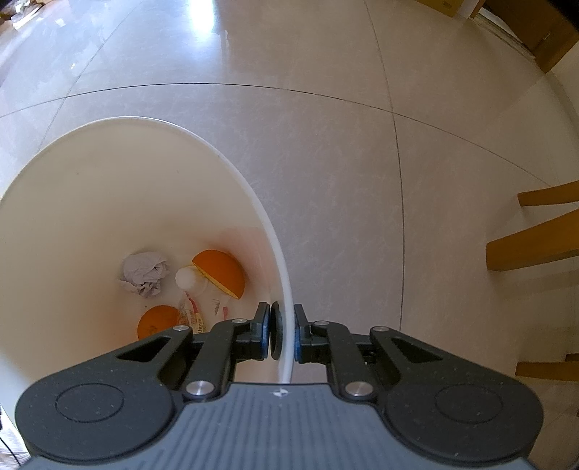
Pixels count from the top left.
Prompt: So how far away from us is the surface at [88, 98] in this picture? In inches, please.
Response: 13.7 in

